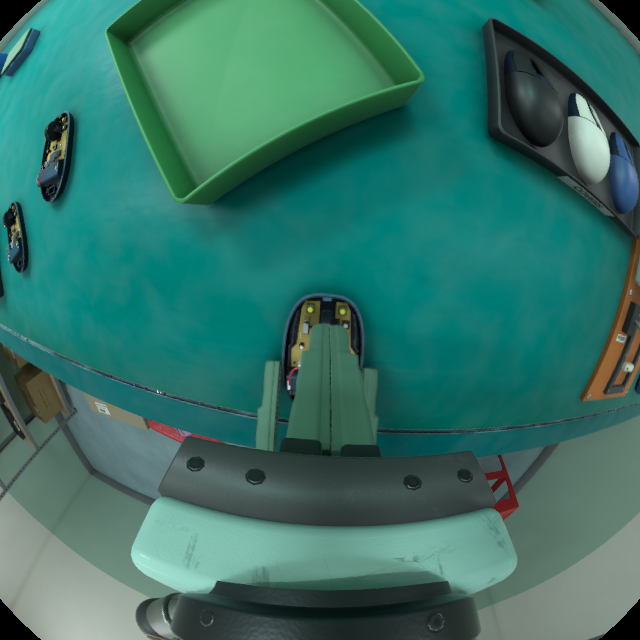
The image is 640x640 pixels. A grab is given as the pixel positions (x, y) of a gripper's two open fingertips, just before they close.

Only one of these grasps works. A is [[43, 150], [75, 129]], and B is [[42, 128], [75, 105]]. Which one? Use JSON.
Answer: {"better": "A", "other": "slips"}

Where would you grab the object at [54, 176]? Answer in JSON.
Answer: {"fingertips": [[40, 166], [75, 150]]}

